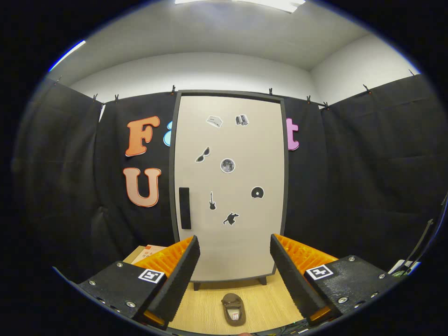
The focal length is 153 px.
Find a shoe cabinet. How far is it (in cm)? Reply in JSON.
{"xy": [230, 186], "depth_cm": 45.6}
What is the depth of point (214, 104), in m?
0.443
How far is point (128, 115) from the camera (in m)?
0.888
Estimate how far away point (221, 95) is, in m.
0.446
